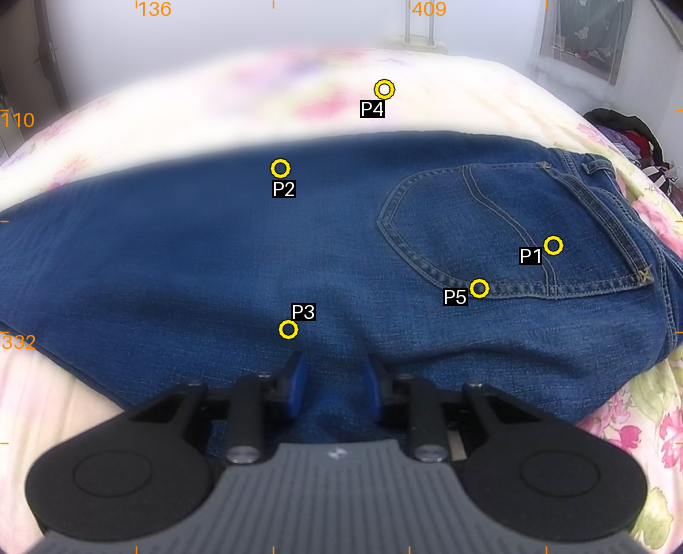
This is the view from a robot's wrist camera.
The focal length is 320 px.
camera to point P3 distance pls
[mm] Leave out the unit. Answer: 156
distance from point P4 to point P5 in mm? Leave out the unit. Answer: 380
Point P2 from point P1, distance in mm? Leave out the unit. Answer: 215
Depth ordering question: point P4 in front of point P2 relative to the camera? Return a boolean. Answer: false
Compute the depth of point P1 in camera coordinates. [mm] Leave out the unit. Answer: 177
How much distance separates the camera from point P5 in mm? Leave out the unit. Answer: 163
